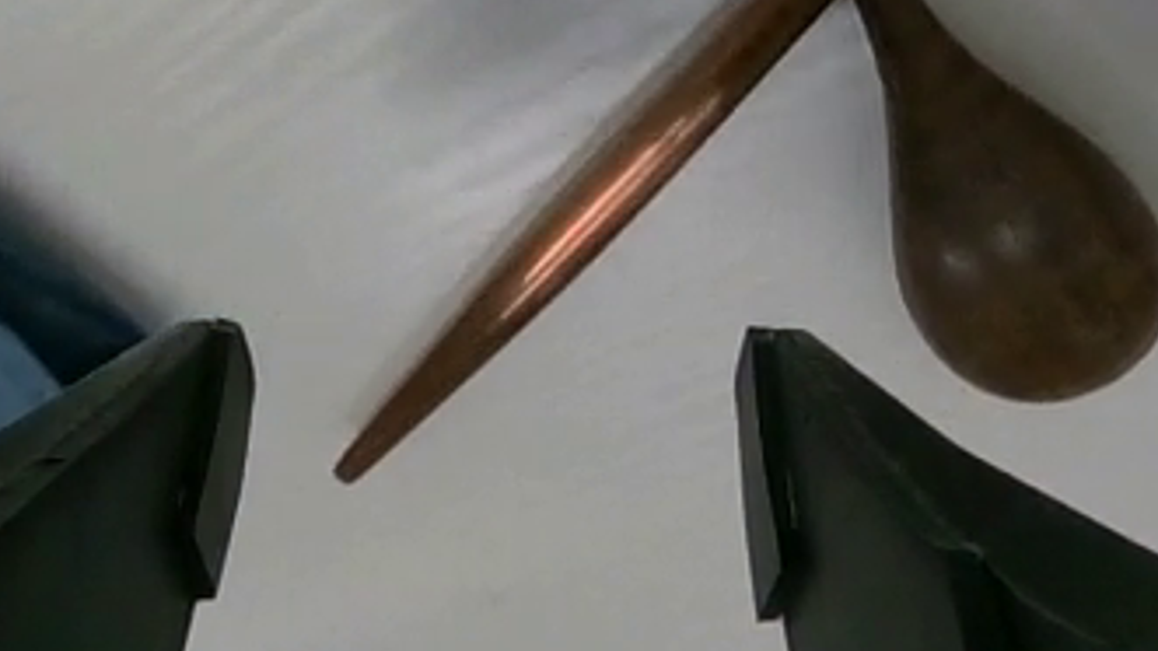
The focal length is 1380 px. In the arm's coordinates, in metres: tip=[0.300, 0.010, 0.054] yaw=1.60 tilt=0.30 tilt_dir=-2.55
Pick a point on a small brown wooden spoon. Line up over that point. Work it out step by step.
Small brown wooden spoon: at (1037, 264)
Going straight down, the gripper lands at: (553, 143)
Offset right in the image ≈ 0.062 m
Offset up in the image ≈ -0.005 m
Image right, in the arm's axes = (cos(yaw), sin(yaw)) = (cos(1.60), sin(1.60)) = (-0.029, 1.000)
Image up, in the arm's axes = (-sin(yaw), cos(yaw)) = (-1.000, -0.029)
Move = offset right × image right + offset up × image up = 0.062 × (-0.029, 1.000) + (-0.005) × (-1.000, -0.029) = (0.003, 0.062) m
Goal = tip + move = (0.300, 0.010) + (0.003, 0.062) = (0.303, 0.072) m
Length of the move = √(0.003² + 0.062²) = 0.062 m
Already lined up (within 0.02 m)? 0.062 ≥ 0.02, so no
